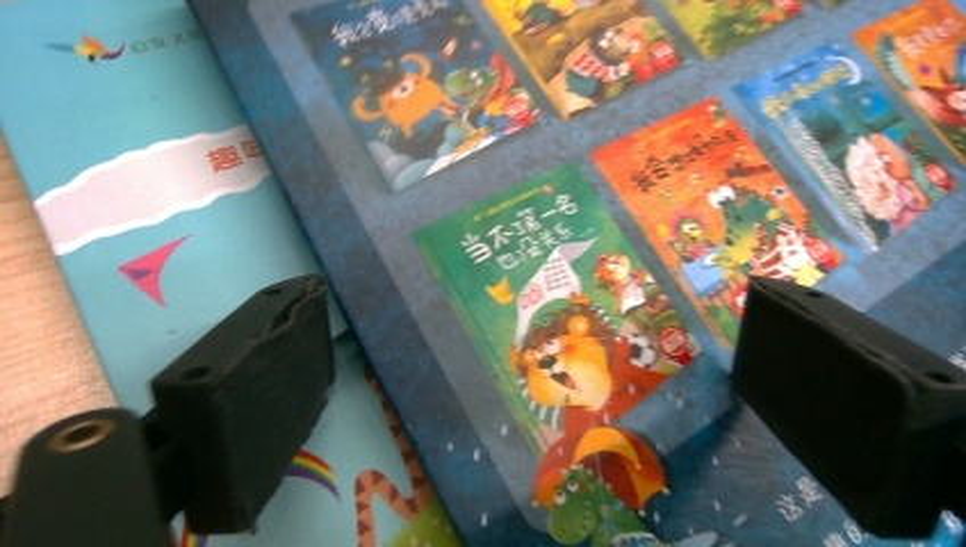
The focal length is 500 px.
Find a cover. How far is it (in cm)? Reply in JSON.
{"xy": [816, 101], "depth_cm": 12.8}
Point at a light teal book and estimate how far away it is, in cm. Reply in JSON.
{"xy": [172, 229], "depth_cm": 10.6}
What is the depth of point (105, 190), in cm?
10.7
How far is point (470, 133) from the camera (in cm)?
11.1
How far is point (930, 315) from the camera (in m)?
0.10
